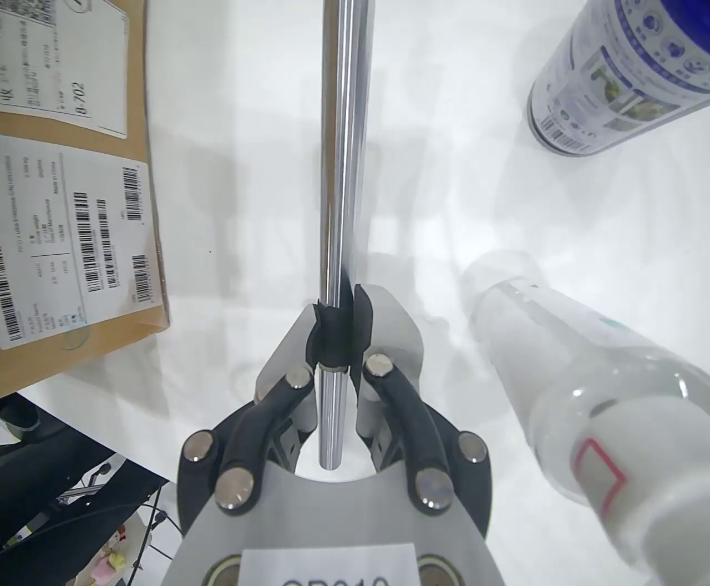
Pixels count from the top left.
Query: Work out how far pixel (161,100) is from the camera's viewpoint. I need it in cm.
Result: 16.6
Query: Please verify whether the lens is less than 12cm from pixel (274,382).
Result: yes
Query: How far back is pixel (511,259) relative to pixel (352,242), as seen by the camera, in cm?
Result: 2.2
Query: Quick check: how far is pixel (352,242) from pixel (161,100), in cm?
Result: 17.7
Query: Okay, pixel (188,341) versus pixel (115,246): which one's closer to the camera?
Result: pixel (115,246)
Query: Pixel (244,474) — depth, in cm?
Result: 5.7
